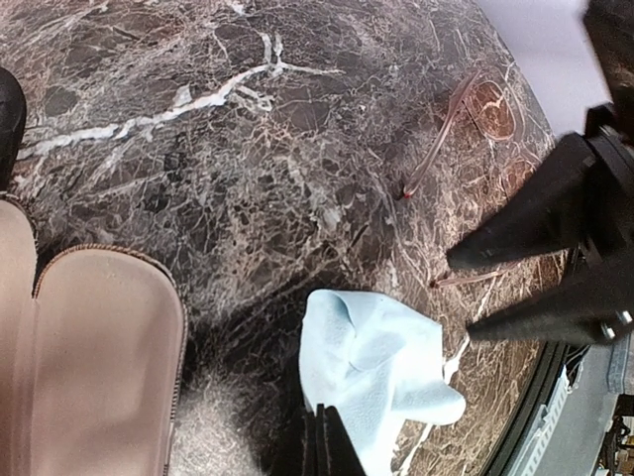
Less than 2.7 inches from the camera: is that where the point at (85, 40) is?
nope
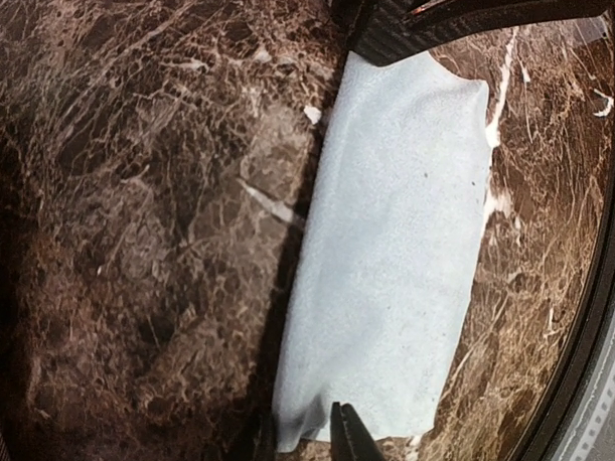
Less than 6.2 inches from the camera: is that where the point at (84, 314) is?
yep
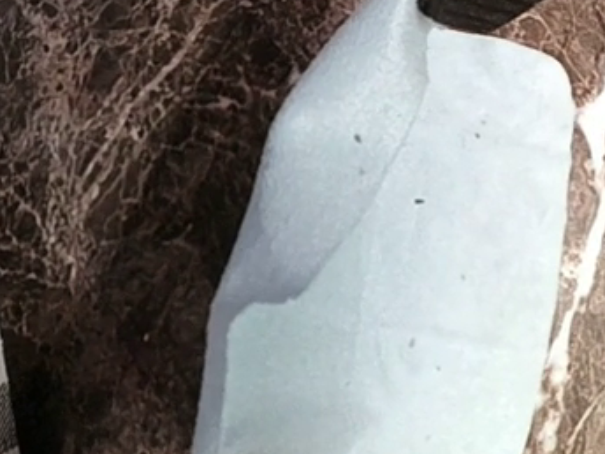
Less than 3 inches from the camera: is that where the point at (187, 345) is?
nope
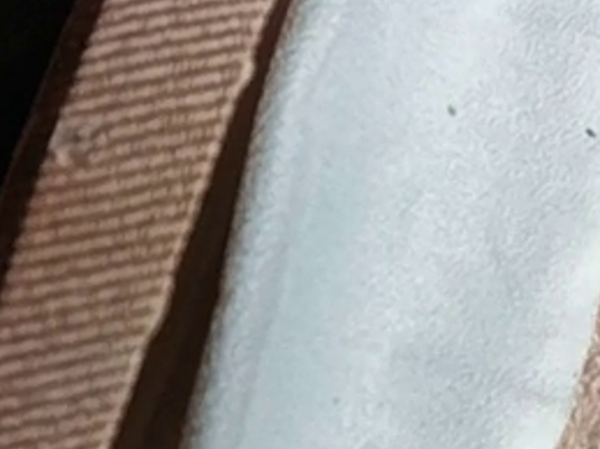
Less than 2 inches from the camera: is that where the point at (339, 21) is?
nope
